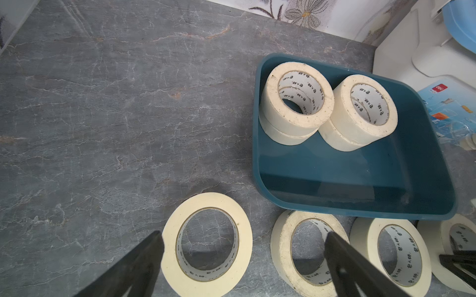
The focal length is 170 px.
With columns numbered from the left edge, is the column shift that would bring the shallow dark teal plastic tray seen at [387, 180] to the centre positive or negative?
negative
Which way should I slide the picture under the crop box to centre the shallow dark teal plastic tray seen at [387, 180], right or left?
left
